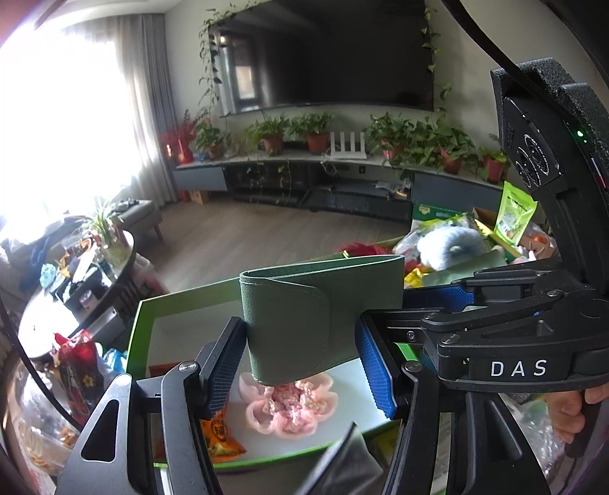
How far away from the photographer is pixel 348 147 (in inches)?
54.52

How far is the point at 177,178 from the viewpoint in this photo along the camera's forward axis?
1977 millimetres

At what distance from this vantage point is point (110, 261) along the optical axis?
0.618m

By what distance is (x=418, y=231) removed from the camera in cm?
27.5

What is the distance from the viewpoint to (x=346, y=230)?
1435 mm

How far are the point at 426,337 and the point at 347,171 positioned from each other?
1638 millimetres

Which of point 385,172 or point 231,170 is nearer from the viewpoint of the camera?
point 385,172

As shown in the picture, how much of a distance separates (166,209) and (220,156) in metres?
0.880

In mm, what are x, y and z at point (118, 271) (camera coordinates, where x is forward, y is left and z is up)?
(621, 634, -39)

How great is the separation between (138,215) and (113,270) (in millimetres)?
920

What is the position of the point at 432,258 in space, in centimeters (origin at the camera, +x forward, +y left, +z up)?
(22.3, -13.7, 0.2)

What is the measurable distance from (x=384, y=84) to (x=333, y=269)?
150.9 centimetres

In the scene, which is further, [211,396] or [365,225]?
[365,225]

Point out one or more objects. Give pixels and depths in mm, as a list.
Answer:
- green sleeve (322,316): 109 mm
- orange snack packet (221,438): 158 mm
- green-rimmed box (134,335): 204 mm

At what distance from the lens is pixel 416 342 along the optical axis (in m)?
0.093

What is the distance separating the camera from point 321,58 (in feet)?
3.586

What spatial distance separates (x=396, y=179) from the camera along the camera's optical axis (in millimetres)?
1441

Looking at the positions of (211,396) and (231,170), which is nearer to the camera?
(211,396)
